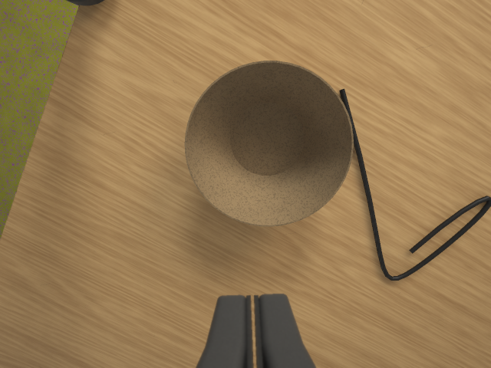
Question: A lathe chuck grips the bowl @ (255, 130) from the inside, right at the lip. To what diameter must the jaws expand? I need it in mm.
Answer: 164

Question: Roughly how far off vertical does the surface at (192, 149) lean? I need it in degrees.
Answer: 27

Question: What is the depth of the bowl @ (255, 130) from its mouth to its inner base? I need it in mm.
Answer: 57

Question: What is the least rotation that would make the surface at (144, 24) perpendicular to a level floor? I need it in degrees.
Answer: 90

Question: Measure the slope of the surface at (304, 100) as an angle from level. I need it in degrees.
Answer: 53

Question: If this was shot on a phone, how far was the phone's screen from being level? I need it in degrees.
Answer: 19

